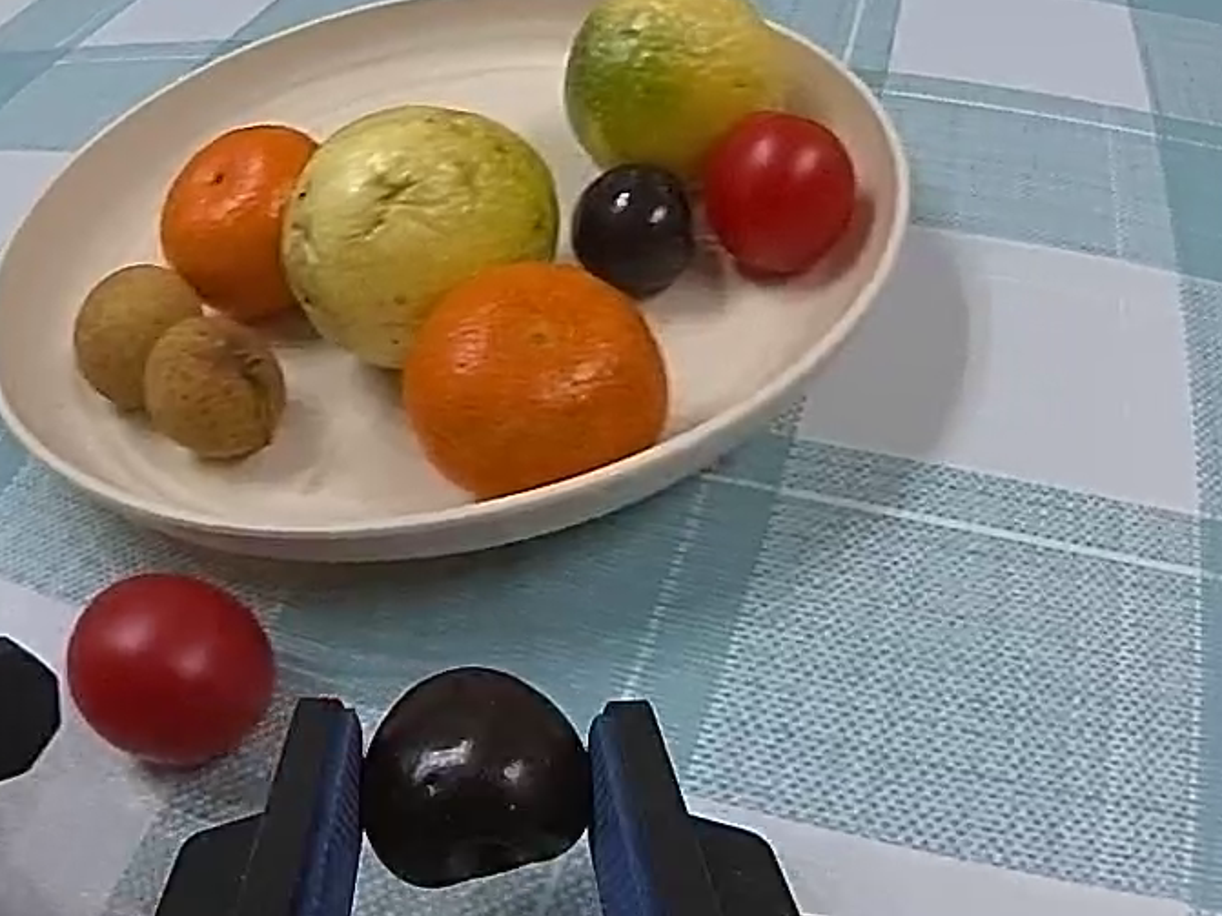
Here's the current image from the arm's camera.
Which way should the red tomato @ (168, 667) slide to get closer to the centre of the photo, left or right?
right

Suppose you tipped the photo onto its side so its top edge faced right. Which of the brown fruit @ (210, 379) or the red tomato @ (168, 667) would sit nearer the right edge?
the brown fruit

